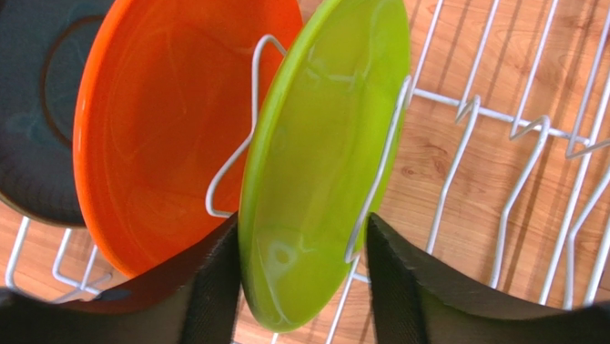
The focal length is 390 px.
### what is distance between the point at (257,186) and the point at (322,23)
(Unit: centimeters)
5.1 cm

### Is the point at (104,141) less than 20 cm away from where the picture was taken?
yep

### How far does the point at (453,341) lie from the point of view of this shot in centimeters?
5.9 cm

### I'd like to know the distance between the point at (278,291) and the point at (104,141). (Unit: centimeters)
8.0 cm

